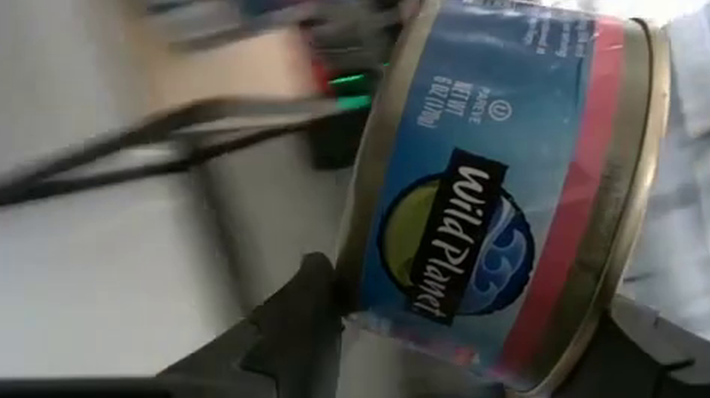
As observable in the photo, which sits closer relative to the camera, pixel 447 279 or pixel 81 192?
pixel 447 279

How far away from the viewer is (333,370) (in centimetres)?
9.8

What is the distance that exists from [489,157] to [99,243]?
0.340 meters

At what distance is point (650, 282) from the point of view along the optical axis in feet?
9.521

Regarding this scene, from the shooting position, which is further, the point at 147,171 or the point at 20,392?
the point at 147,171

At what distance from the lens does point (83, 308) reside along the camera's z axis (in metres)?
0.327

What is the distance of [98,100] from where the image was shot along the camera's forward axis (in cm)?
37.9

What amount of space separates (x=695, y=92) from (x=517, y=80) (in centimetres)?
335.6

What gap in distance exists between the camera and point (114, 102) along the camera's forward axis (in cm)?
39.1

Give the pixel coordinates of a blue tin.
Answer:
[504,183]

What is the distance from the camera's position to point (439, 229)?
0.081 metres

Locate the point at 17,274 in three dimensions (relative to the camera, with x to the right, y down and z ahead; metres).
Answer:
(-0.197, 0.044, 0.295)

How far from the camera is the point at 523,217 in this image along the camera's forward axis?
7.7 cm

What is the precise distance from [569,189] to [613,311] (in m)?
0.020

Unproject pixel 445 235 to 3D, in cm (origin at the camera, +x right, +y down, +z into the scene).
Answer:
(1.6, 0.6, 8.1)

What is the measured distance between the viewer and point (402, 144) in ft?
0.267

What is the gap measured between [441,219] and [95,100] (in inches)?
14.59
